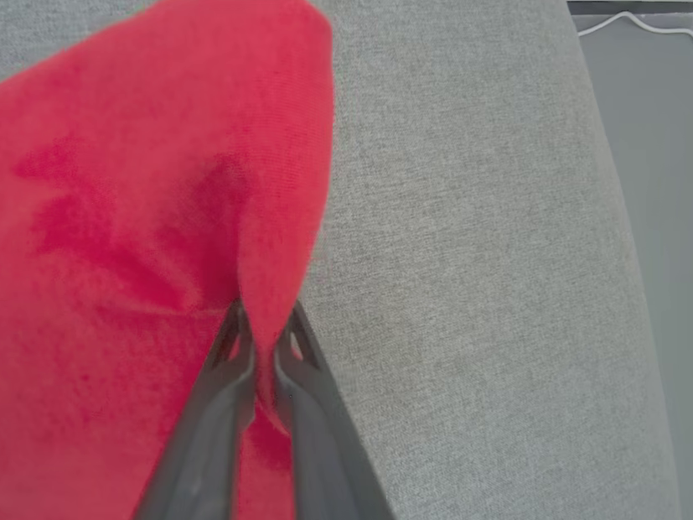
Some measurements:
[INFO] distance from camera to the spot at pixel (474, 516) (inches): 7.4
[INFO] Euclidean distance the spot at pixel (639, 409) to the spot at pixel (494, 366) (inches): 3.8
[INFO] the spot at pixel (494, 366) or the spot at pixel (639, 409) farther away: spot at pixel (639, 409)
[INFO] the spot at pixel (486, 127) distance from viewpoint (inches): 8.6
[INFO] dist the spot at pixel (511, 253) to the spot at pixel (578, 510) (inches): 5.0
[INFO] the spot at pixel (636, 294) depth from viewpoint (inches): 9.7
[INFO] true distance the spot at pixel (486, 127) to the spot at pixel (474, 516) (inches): 7.1
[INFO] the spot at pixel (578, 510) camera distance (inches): 8.3
